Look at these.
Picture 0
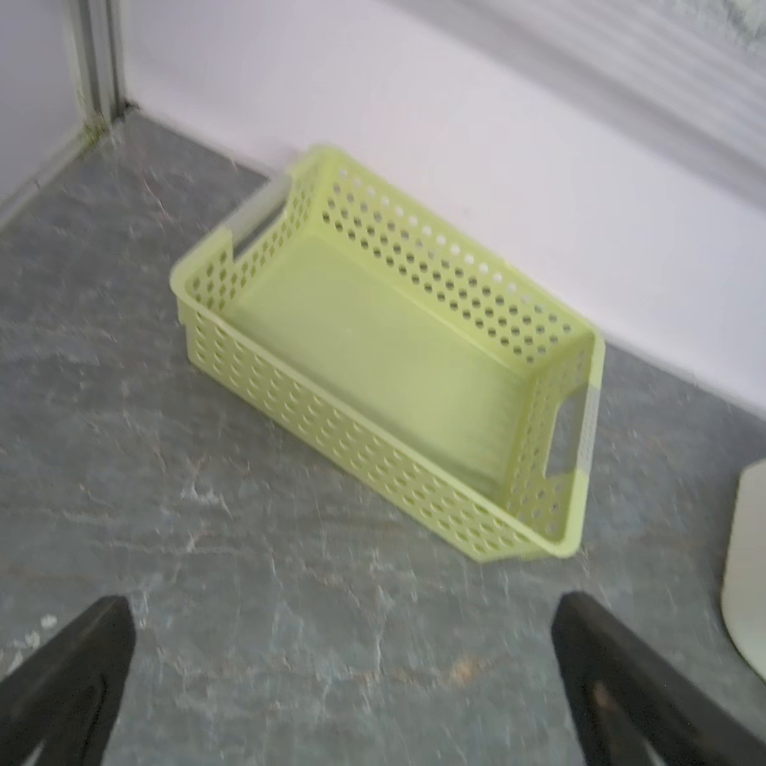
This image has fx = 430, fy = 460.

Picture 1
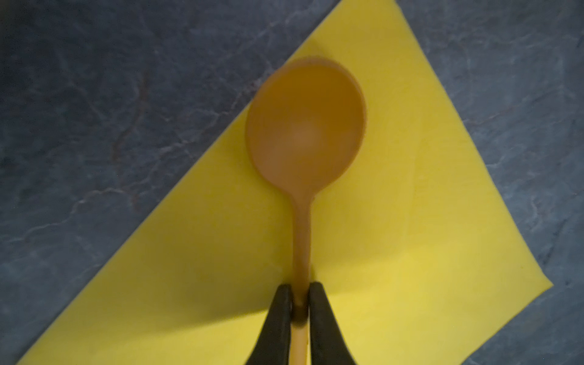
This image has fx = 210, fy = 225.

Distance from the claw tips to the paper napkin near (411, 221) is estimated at 6.6 centimetres.
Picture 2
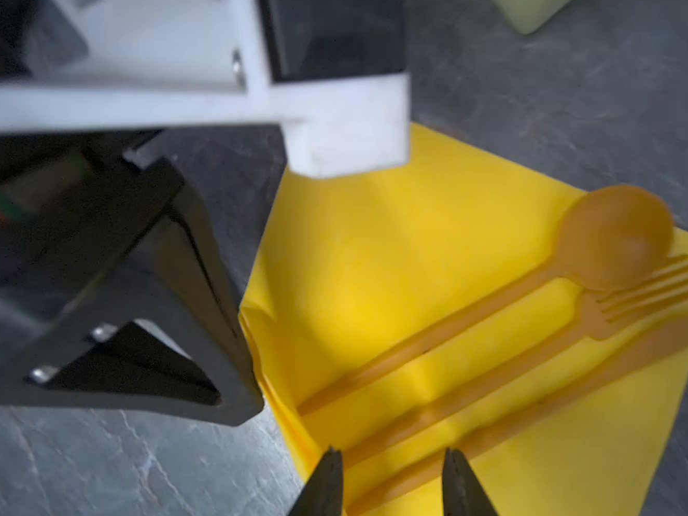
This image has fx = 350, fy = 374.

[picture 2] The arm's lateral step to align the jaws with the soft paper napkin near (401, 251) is 0.6 centimetres right.
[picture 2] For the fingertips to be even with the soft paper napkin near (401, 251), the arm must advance 8.5 centimetres.
